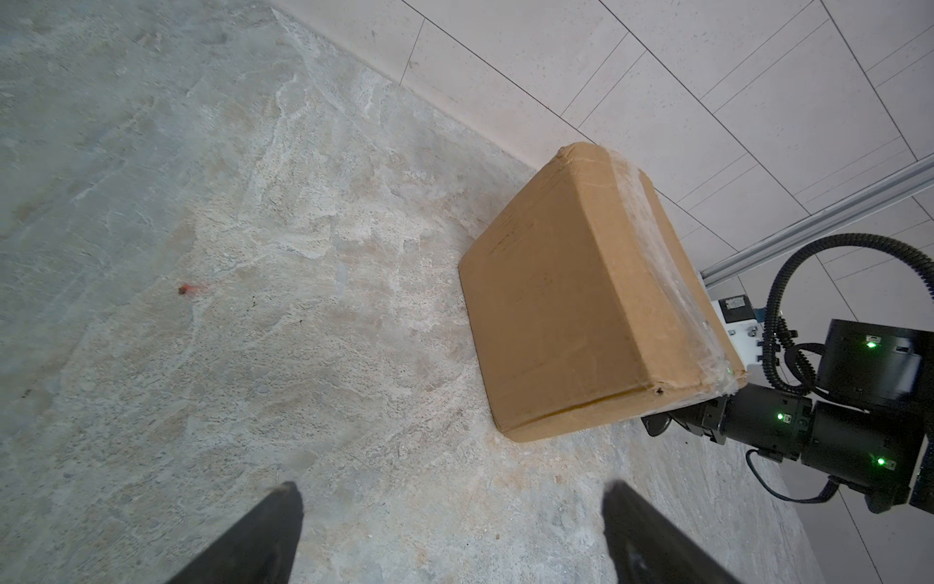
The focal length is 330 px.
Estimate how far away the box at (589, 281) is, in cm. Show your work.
Actual size ≈ 18.4 cm
Opposite edges: (556, 155), (625, 418)
Size in pixels = √((625 - 556)² + (418 - 155)²) = 272 px
Depth = focal length · actual size / size in pixels = 330 · 18.4 / 272 = 22.3 cm
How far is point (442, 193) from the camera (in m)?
0.403
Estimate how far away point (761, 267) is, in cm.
71.5
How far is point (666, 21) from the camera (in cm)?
41.5
